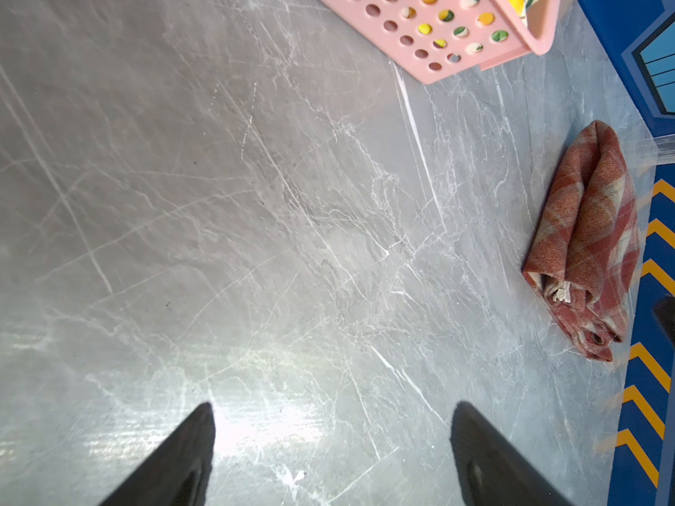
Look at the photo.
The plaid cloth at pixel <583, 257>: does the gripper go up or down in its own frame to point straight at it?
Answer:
Down.
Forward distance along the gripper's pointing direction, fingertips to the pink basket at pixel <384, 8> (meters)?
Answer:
0.153 meters.
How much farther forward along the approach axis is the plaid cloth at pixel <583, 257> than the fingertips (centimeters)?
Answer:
22.7 centimeters.
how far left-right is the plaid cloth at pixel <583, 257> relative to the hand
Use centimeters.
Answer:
Right by 27.4 centimeters.
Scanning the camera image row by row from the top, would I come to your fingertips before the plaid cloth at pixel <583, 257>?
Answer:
No.
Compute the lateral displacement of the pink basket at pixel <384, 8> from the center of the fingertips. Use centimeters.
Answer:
Right by 3.1 centimeters.
